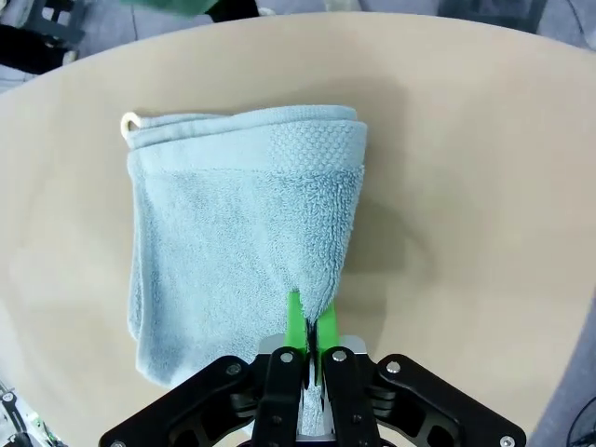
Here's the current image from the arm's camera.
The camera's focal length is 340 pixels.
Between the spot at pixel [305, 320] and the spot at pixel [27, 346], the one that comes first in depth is the spot at pixel [305, 320].
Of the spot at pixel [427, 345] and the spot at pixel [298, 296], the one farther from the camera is the spot at pixel [427, 345].
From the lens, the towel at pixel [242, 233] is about 16.8 centimeters away.
